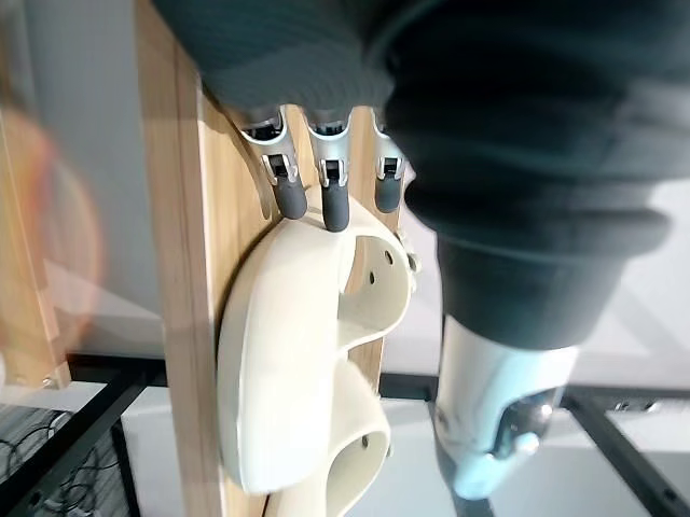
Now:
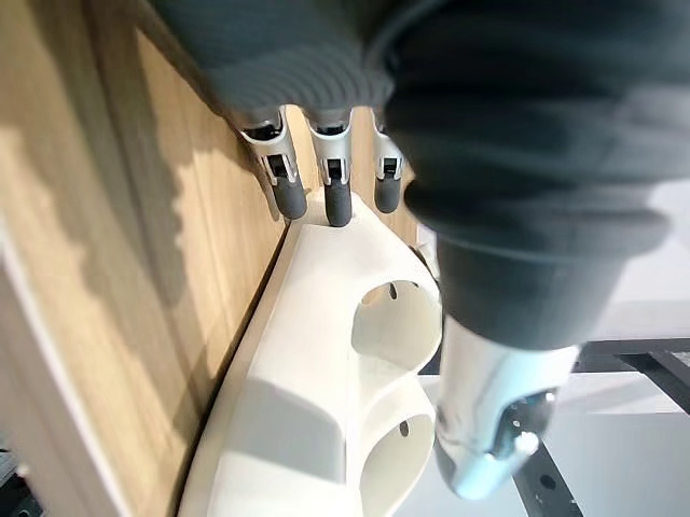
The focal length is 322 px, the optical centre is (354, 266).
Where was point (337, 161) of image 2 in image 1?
on the gripper
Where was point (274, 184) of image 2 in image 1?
on the gripper
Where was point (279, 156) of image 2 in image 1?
on the gripper
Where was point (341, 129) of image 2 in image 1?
on the gripper
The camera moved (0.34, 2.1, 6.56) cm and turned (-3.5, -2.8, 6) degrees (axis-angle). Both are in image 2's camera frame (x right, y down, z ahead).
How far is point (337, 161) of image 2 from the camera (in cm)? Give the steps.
Same point in image 1: it moves with the camera, so can't triangulate
Depth by eye ≈ 12.4 cm
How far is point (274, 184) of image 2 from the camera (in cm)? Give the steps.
Same point in image 1: it moves with the camera, so can't triangulate
Depth by eye ≈ 12.4 cm
